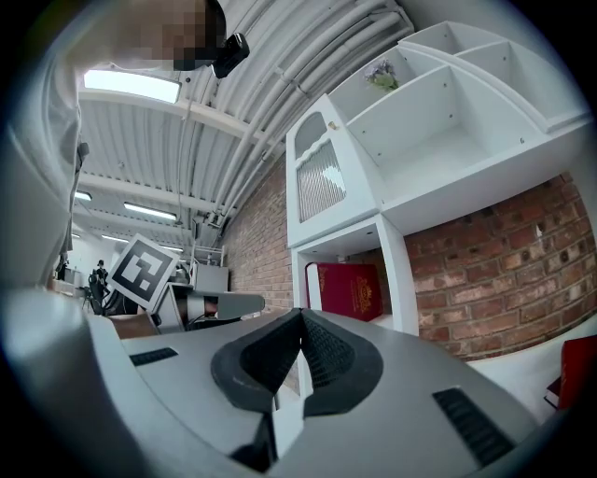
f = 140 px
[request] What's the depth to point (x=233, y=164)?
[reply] about 151 cm
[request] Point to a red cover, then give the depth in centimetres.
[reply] (x=350, y=290), 34 cm
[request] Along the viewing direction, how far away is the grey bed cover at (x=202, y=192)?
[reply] I can't answer that: there isn't a grey bed cover in the photo.
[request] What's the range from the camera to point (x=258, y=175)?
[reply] about 178 cm
